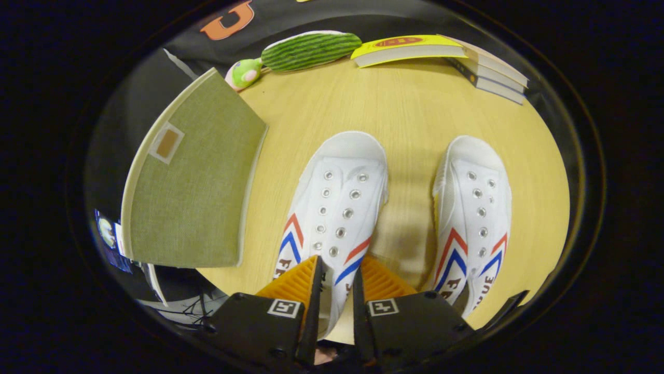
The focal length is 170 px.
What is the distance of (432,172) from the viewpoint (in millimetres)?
166

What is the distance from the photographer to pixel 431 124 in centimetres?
19.2

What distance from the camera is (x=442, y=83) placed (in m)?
0.226

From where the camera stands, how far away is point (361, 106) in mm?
235

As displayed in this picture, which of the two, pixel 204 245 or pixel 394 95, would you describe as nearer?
pixel 204 245

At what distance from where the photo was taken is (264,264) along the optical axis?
0.174m

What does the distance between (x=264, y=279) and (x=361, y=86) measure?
396 mm

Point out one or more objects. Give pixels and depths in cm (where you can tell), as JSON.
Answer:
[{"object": "storage box", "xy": [192, 176]}, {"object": "tabletop", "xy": [404, 114], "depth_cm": 20.9}]

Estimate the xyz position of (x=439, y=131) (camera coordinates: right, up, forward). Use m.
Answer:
(0.141, 0.090, 0.185)

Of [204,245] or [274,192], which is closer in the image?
[204,245]

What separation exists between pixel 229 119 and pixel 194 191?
118 mm

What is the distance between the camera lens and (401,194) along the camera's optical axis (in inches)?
6.57

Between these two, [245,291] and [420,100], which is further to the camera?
[420,100]

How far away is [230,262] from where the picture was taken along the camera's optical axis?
0.543 feet

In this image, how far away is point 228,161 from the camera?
181mm

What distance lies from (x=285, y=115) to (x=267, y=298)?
314 mm

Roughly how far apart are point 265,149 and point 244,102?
98 mm

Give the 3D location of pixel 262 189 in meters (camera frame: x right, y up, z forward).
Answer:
(-0.104, -0.002, 0.217)
